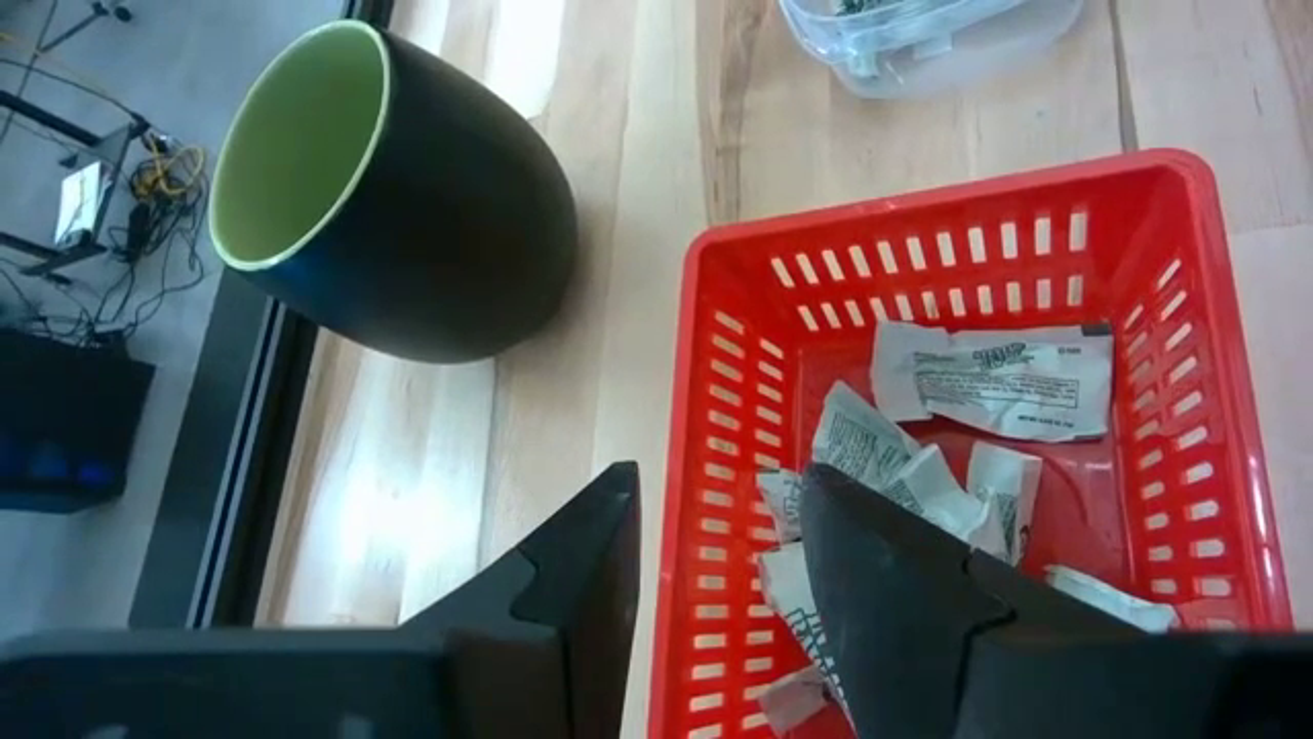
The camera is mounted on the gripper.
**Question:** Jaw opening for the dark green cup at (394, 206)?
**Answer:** 12 centimeters.

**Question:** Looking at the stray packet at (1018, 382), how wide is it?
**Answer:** 3 centimeters.

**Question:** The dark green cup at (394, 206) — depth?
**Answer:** 19 centimeters.

